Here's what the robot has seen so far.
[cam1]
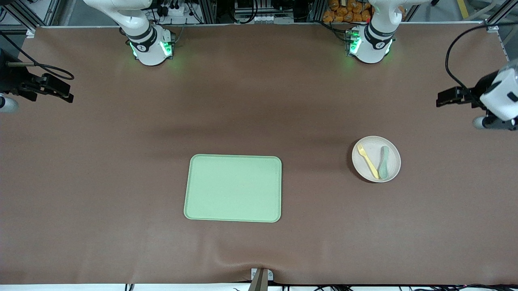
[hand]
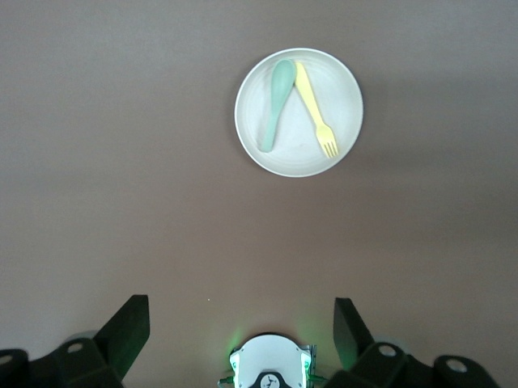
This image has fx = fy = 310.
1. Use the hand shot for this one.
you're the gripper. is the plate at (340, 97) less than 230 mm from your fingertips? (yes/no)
no
